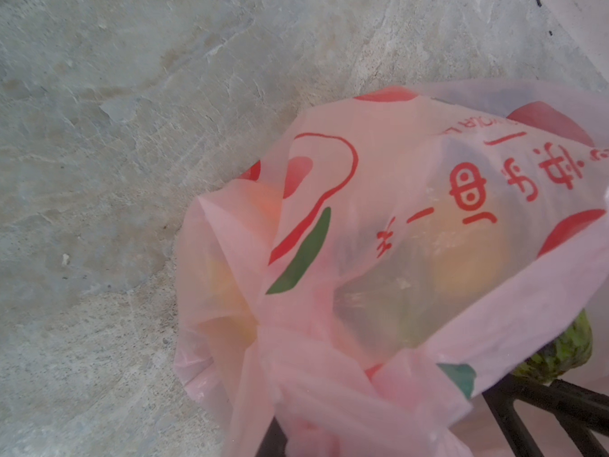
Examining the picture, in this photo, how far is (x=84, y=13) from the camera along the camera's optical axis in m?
0.17

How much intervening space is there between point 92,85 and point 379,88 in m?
0.18

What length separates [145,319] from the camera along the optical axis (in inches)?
6.11

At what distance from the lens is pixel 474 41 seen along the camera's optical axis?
0.947 feet

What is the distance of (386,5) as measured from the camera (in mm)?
255

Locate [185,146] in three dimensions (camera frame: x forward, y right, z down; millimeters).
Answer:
(178, -68, -43)

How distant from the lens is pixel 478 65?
0.936ft

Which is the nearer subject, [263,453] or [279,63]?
[263,453]

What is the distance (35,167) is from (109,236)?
0.04 metres

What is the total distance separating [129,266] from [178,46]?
12.4 cm

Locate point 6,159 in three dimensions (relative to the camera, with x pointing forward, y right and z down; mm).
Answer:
(148, -139, -30)

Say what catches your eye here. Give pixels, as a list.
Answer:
- plastic bag (407, 183)

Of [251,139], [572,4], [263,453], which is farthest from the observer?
[572,4]

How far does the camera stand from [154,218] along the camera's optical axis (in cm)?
16.6

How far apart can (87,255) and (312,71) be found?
0.570 ft

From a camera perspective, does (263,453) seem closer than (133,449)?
Yes

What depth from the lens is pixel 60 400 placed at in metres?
0.14

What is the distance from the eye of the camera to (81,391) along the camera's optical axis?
14.1 cm
